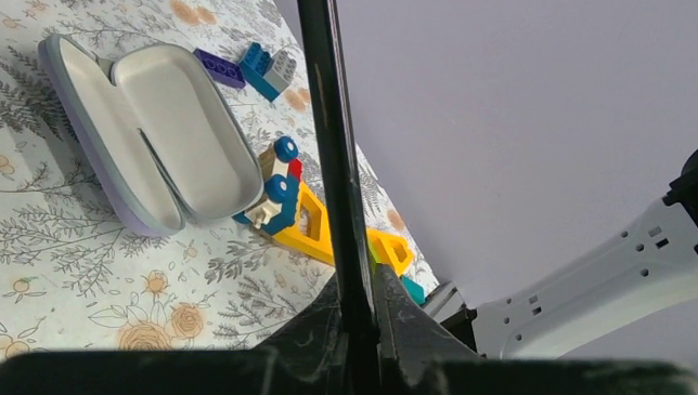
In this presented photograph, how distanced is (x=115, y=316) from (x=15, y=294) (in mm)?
61

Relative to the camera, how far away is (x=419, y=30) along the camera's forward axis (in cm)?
73.4

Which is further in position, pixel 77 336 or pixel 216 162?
pixel 216 162

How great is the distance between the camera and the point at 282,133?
622 millimetres

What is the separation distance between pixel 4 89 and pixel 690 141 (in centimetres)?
74.3

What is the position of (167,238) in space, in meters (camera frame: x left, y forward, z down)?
(0.153, 0.400, 0.035)

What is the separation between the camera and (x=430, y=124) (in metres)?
0.75

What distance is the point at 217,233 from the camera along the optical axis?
44.4cm

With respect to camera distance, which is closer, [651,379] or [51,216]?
[651,379]

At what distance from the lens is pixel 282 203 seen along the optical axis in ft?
1.52

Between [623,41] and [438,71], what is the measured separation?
25.8cm

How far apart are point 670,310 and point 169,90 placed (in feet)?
2.29

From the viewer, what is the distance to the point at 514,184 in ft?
2.30

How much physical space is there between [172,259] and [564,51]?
574 millimetres

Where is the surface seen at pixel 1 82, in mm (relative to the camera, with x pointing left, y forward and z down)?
(260, 363, -86)

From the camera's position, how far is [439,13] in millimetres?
716

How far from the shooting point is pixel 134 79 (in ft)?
1.49

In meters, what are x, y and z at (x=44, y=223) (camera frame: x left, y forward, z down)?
(0.210, 0.330, 0.018)

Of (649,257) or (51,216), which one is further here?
(51,216)

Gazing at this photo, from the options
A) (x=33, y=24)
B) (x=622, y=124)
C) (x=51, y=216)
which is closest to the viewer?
(x=51, y=216)

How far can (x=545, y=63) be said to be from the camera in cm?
65.6

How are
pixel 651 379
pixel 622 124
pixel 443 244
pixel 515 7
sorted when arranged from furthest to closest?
pixel 443 244 → pixel 515 7 → pixel 622 124 → pixel 651 379

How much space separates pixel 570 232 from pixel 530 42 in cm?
28.2
